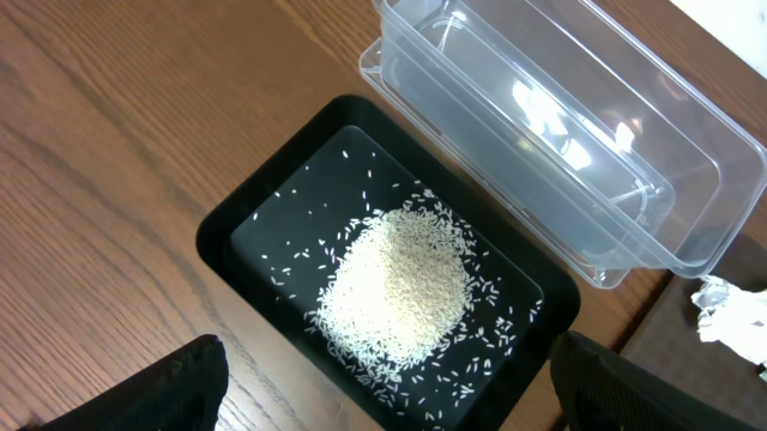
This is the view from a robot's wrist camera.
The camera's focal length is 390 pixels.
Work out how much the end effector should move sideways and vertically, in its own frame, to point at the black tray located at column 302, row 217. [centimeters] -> Move the gripper 7.3 centimeters to the left and 7.9 centimeters down.
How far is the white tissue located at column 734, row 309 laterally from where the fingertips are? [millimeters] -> That's 311 millimeters to the right.
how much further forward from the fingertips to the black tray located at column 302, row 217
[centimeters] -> 23.5 centimeters ahead.
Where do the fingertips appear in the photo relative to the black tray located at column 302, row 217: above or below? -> The fingertips appear below the black tray located at column 302, row 217 in the photo.
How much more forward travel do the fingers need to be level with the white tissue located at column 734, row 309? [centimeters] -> Roughly 20.3 centimeters.
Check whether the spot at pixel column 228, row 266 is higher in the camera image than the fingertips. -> Yes.
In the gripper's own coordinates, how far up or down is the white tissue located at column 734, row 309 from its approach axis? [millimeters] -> The gripper should go 154 millimeters down.
